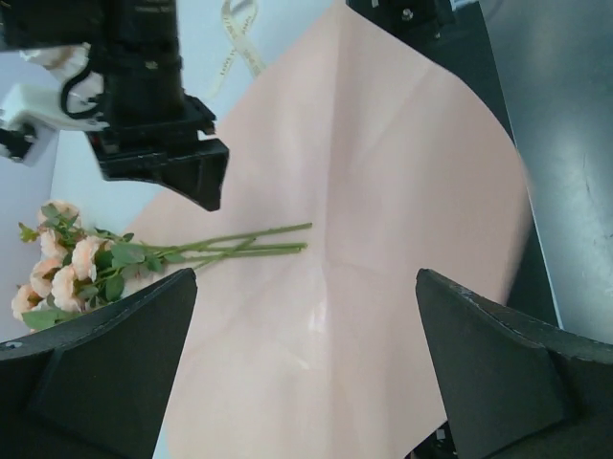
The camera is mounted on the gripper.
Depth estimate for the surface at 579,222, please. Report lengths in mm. 354 mm
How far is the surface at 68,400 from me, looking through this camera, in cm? 7.2 cm
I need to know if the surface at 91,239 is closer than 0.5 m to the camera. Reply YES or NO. NO
